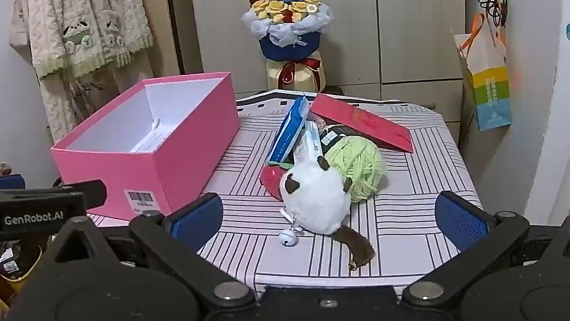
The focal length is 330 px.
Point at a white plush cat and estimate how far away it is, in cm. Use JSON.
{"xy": [317, 197], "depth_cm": 34.4}
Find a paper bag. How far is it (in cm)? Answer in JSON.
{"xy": [487, 80], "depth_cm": 78.8}
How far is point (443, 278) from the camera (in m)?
0.060
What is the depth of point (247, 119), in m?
0.654
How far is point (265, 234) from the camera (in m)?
0.364
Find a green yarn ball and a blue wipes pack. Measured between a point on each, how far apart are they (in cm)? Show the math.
Green yarn ball: at (359, 164), depth ≈ 39.0 cm
Blue wipes pack: at (290, 131), depth ≈ 43.2 cm
Offset across the image ≈ 9.4 cm
Depth offset = 43.2 - 39.0 = 4.2 cm
Straight-line distance = sqrt(offset across the image^2 + depth offset^2) = sqrt(9.4^2 + 4.2^2) = 10.3 cm
